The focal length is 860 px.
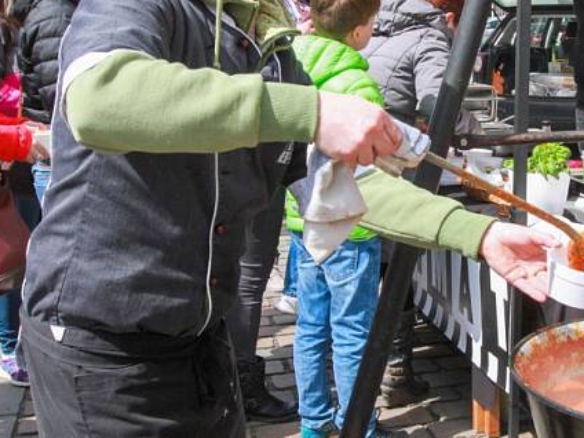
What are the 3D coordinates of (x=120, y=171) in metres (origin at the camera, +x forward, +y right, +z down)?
(1.41, -0.27, -0.08)

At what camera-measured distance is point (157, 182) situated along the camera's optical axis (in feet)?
4.66

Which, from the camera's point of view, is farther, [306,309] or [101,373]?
[306,309]

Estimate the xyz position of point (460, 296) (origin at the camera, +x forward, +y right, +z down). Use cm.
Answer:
(351, 69, 32)

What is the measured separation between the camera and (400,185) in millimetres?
1747

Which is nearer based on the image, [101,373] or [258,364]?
[101,373]

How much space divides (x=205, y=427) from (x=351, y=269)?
163cm

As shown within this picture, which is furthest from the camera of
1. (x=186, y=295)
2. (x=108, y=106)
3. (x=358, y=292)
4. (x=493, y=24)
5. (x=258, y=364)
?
(x=493, y=24)

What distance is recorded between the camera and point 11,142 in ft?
9.80

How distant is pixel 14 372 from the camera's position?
4.24m

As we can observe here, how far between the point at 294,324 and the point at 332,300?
5.63 ft

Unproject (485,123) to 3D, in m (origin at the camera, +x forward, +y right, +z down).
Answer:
(6.00, 1.37, -0.68)

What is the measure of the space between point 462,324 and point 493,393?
1.01 ft

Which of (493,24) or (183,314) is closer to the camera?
(183,314)

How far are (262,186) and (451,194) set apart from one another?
2.27m

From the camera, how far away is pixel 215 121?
47.6 inches

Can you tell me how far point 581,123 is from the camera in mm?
4433

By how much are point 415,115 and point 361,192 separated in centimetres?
219

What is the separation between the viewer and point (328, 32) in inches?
124

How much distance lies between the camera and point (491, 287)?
10.4ft

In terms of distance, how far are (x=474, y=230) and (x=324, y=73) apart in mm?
1357

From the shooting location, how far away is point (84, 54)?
4.23 ft

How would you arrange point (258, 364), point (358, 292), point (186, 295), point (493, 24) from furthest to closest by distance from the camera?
point (493, 24), point (258, 364), point (358, 292), point (186, 295)
